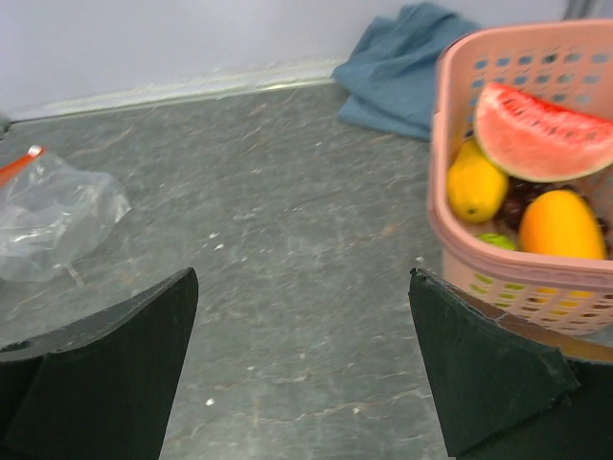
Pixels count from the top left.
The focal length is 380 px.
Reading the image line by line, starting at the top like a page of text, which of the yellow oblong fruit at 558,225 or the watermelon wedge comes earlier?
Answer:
the watermelon wedge
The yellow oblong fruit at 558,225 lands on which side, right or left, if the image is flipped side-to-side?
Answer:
left
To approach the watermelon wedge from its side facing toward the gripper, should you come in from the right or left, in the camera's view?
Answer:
left
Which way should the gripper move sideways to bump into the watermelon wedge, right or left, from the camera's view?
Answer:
right
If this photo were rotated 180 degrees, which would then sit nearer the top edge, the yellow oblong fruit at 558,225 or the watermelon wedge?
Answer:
the yellow oblong fruit
